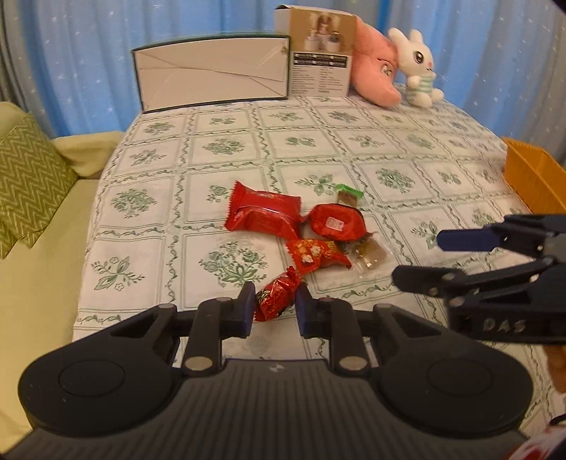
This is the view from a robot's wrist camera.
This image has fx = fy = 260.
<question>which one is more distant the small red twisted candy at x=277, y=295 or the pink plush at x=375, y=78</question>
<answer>the pink plush</answer>
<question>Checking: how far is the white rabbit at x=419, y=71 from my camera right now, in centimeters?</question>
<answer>approximately 45 cm</answer>
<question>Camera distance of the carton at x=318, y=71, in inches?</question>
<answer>approximately 18 in</answer>
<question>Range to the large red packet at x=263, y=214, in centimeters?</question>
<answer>approximately 22 cm</answer>
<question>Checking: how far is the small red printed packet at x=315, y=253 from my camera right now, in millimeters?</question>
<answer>approximately 200 mm</answer>
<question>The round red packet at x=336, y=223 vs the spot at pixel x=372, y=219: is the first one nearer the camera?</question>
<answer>yes</answer>
